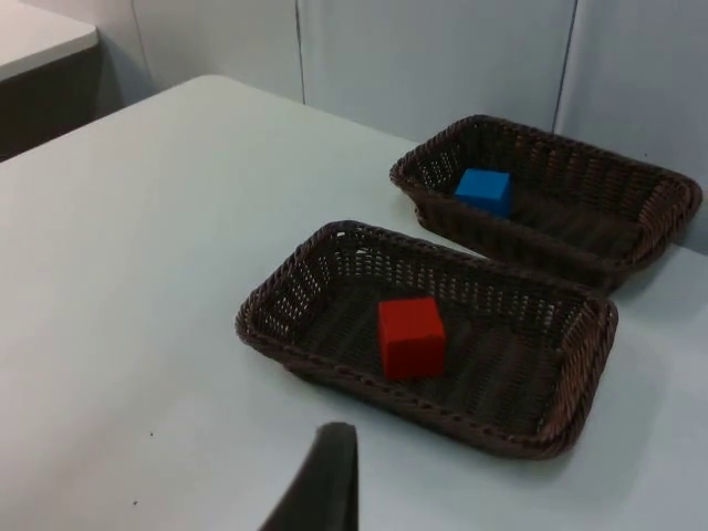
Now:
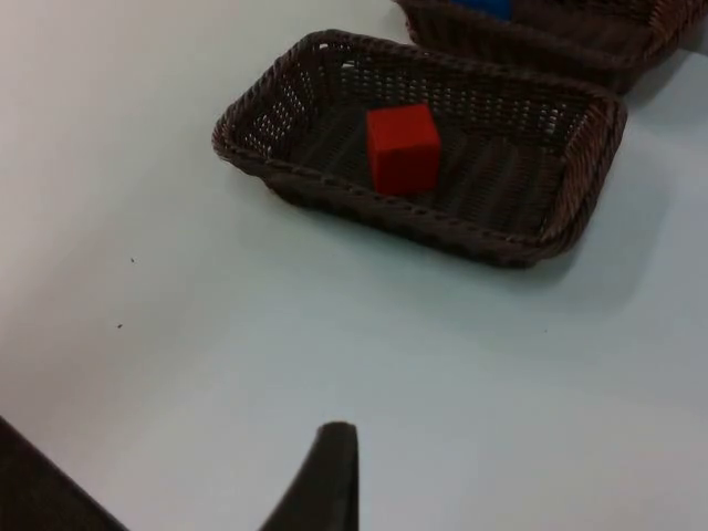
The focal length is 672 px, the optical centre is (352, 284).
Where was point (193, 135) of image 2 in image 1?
[216, 308]
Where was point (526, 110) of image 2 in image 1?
[524, 303]
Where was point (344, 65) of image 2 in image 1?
[359, 251]
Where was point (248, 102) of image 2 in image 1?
[270, 288]
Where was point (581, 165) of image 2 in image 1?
[577, 361]
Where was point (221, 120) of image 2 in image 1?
[245, 304]
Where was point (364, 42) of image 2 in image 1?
[378, 233]
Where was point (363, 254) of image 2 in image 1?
[371, 438]
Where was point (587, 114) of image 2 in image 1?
[581, 312]
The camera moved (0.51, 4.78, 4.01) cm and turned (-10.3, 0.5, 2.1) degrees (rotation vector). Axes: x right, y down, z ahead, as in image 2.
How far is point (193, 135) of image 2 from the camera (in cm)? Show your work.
Same point in image 1: (216, 308)
Lens distortion: small
Without the rotation = (216, 308) rotated by (10.3, -0.5, -2.1) degrees = (207, 192)
Disparity in y = 192 - 135 = 57 px
Pixels from centre = 192 - 284 = -92 px
Depth = (focal length · move down - pixels from centre · move ahead) / disparity = (672 · 4.78 - (-92) · 4.01) / 57 = (3212.16 - (-368.92)) / 57 = 3581.08 / 57 = 62.8 cm
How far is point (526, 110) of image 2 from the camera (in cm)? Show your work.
Same point in image 1: (524, 303)
Lens distortion: small
Without the rotation = (524, 303) rotated by (10.3, -0.5, -2.1) degrees = (518, 175)
Disparity in y = 175 - 110 = 65 px
Pixels from centre = 175 - 284 = -109 px
Depth = (focal length · move down - pixels from centre · move ahead) / disparity = (672 · 4.78 - (-109) · 4.01) / 65 = (3212.16 - (-437.09)) / 65 = 3649.25 / 65 = 56.1 cm
